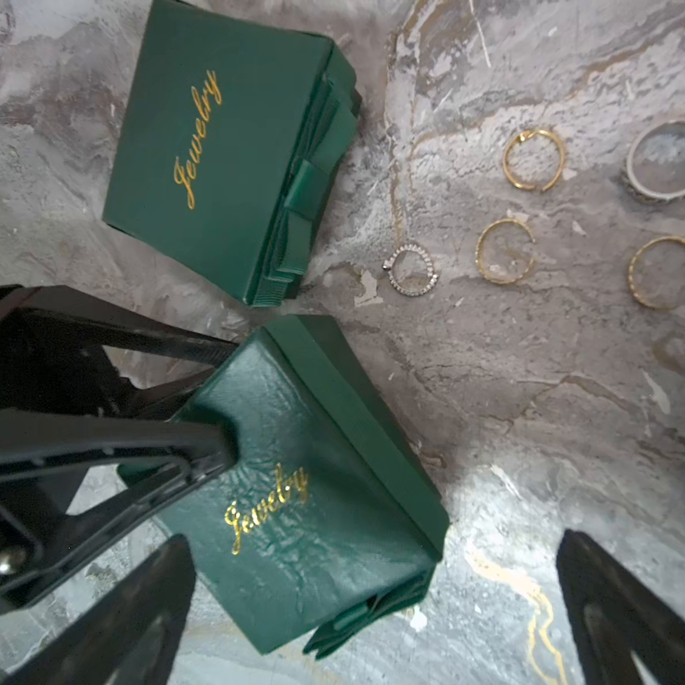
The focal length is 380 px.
**Question:** With the camera turning leftward, would whatever is at the centre of the current view leave the shot later or earlier than the marble?
**Answer:** later

**Question:** To look directly at the marble, should a person facing the camera head-on turn right or left?
**Answer:** left

